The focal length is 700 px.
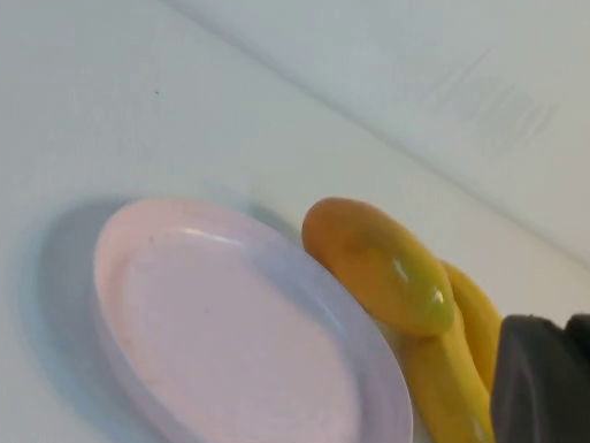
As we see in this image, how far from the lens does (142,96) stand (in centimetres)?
52.6

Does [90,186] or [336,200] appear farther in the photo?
[336,200]

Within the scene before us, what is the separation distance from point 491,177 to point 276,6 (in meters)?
0.335

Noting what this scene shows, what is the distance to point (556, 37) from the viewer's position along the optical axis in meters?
0.740

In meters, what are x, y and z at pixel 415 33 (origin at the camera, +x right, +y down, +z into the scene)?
(0.127, -0.197, 0.738)

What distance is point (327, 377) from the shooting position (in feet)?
1.253

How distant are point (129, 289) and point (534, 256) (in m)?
0.644

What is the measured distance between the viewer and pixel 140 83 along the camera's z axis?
21.36 inches

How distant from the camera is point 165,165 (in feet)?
1.527

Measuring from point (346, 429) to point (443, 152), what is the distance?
1.739ft

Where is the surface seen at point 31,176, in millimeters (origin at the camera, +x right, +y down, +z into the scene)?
(-138, -24, 368)

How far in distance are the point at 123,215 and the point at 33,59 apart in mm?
175

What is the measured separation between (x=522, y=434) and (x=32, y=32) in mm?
493

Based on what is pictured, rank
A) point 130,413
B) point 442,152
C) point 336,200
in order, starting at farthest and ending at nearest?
1. point 442,152
2. point 336,200
3. point 130,413

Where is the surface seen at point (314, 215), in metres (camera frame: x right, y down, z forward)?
(0.013, -0.004, 0.452)

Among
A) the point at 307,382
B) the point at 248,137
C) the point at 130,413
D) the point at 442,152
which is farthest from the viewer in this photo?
the point at 442,152

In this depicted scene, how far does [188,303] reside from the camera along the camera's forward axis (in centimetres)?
35.8

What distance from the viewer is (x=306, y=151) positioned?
0.652 meters

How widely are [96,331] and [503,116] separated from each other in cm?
61.6

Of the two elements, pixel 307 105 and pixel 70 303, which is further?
pixel 307 105

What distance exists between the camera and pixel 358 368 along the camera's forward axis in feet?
1.316

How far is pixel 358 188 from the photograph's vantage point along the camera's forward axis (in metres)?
0.658

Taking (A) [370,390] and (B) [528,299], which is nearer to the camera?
(A) [370,390]
